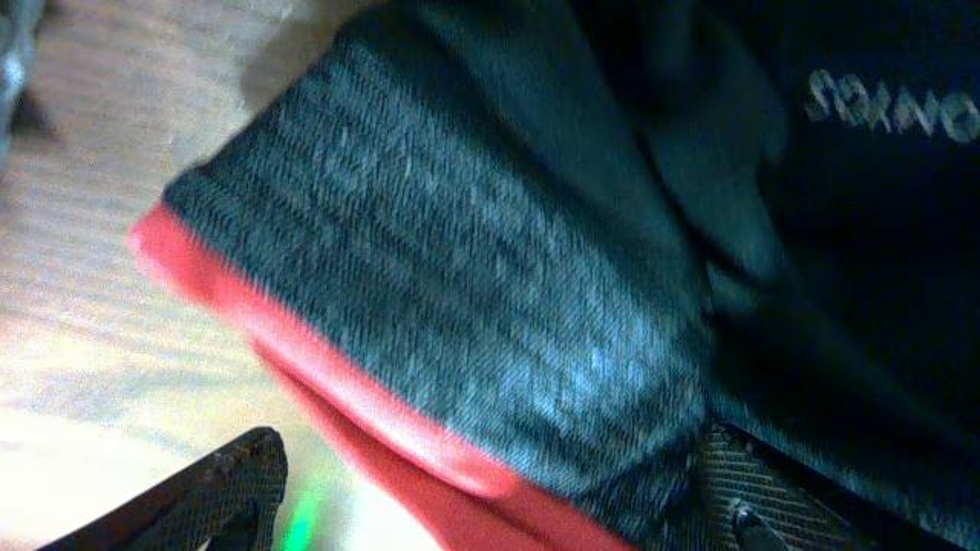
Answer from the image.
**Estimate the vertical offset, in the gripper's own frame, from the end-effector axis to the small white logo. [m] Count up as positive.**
0.062

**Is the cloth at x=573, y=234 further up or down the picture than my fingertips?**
up

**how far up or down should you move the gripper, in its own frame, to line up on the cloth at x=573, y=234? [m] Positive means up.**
0.040

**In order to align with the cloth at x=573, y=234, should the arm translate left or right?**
right

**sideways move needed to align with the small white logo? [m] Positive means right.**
0.064

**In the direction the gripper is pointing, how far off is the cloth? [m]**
0.012

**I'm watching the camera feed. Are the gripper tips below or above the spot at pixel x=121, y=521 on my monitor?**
above

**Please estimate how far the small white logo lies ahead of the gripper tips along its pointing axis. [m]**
0.024

